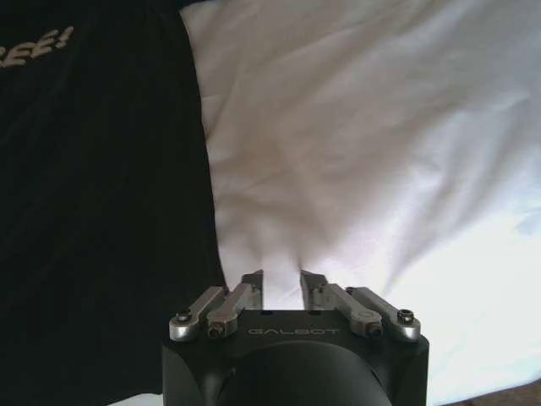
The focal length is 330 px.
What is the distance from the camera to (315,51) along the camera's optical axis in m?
0.31

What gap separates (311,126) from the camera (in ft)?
0.91

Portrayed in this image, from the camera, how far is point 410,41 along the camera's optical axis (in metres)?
0.28

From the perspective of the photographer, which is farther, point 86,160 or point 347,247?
point 86,160

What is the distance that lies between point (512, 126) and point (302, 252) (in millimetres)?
185

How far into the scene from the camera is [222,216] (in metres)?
0.27

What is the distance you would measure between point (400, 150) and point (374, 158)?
2.0 centimetres

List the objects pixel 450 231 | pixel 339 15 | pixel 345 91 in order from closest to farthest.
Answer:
pixel 450 231, pixel 345 91, pixel 339 15

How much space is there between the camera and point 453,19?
0.29m

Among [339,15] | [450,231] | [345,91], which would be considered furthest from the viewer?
[339,15]

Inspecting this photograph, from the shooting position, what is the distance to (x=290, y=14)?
347 millimetres

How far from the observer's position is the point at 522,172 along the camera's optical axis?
23.9cm

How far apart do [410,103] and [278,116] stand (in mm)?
108

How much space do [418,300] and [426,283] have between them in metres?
0.01

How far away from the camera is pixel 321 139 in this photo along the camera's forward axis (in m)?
0.27

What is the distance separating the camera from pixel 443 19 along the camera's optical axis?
0.29 metres

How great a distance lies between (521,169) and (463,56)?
0.343 ft

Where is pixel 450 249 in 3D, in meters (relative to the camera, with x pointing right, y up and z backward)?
(0.133, -0.032, -0.237)

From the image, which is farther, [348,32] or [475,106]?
[348,32]

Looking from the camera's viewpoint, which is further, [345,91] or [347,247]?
[345,91]

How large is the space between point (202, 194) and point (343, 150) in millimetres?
121

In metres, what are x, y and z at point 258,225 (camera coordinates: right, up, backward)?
(-0.007, -0.016, -0.258)

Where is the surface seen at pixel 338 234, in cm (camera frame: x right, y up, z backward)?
(5.3, -2.2, -24.6)
